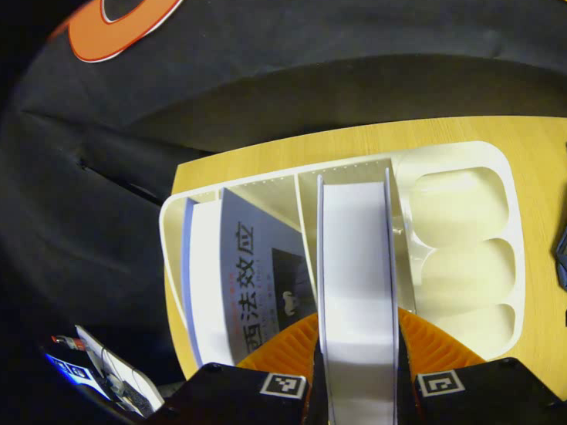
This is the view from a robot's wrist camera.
Tell me if point (313, 344) is nearer to the camera than 50mm. (Y/N)

N.

what depth is point (392, 95) at
A rough figure will do.

About 299mm.

Guess how far point (256, 179) is from the lens. A rough figure will do.

About 209mm.

Quick check: how far is the white book at pixel (357, 251) from point (392, 95)? A rough figure will do.

About 311mm.

